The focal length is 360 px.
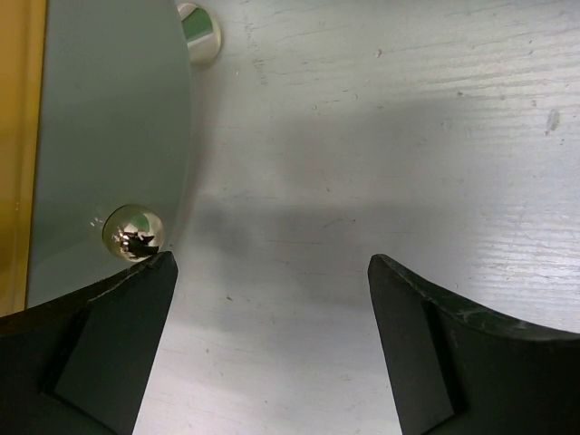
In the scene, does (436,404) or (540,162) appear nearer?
(436,404)

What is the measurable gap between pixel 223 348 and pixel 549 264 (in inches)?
6.75

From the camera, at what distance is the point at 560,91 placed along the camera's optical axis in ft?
0.406

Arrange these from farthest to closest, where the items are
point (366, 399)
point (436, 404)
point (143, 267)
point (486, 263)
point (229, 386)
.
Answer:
point (229, 386) → point (366, 399) → point (486, 263) → point (143, 267) → point (436, 404)

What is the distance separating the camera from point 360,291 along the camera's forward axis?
17.1cm

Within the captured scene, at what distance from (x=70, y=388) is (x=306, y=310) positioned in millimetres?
123

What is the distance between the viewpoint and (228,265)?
0.654ft

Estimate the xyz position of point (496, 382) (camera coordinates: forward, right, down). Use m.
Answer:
(0.060, 0.037, 0.028)

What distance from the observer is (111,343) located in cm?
9.8

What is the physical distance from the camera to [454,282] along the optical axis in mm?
153

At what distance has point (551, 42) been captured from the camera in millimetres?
122

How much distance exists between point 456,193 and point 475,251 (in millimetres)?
26

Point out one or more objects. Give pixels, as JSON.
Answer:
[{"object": "shiny stud", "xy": [134, 231]}]

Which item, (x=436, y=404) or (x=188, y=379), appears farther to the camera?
(x=188, y=379)

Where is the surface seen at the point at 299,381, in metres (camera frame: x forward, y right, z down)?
(0.198, 0.009, 0.089)

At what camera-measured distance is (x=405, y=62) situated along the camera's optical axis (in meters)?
0.141

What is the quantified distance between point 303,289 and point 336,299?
1.8 cm

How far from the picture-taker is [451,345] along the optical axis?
0.250 feet
